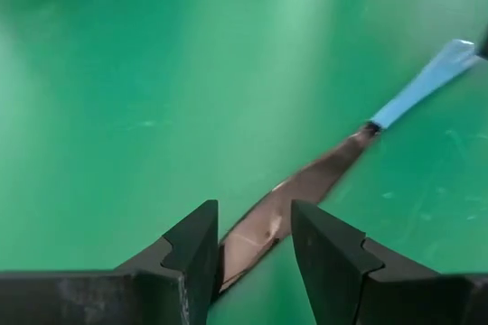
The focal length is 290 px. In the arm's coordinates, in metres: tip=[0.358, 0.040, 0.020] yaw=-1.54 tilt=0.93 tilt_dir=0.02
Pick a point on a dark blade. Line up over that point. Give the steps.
Dark blade: at (302, 184)
Where the gripper would land: (253, 238)
Gap right in the image ≈ 0.024 m
Gap up in the image ≈ 0.026 m
Image right, in the arm's axes = (cos(yaw), sin(yaw)) = (cos(-1.54), sin(-1.54)) = (0.031, -1.000)
Image up, in the arm's axes = (-sin(yaw), cos(yaw)) = (1.000, 0.031)
Move = gap right * image right + gap up * image up = 0.024 * (0.031, -1.000) + 0.026 * (1.000, 0.031) = (0.027, -0.023) m
Goal = tip + move = (0.358, 0.040) + (0.027, -0.023) = (0.385, 0.017) m
Distance to move = sqrt(0.027^2 + (-0.023)^2) = 0.035 m
Lined up before the move (within 0.02 m)? 0.035 >= 0.02, so no
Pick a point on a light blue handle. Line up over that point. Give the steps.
Light blue handle: at (424, 83)
Where the gripper would land: (253, 238)
Gap right in the image ≈ 0.105 m
Gap up in the image ≈ 0.091 m
Image right, in the arm's axes = (cos(yaw), sin(yaw)) = (cos(-1.54), sin(-1.54)) = (0.031, -1.000)
Image up, in the arm's axes = (-sin(yaw), cos(yaw)) = (1.000, 0.031)
Move = gap right * image right + gap up * image up = 0.105 * (0.031, -1.000) + 0.091 * (1.000, 0.031) = (0.094, -0.102) m
Goal = tip + move = (0.358, 0.040) + (0.094, -0.102) = (0.452, -0.062) m
Distance to move = sqrt(0.094^2 + (-0.102)^2) = 0.139 m
Lined up before the move (within 0.02 m)? 0.139 >= 0.02, so no
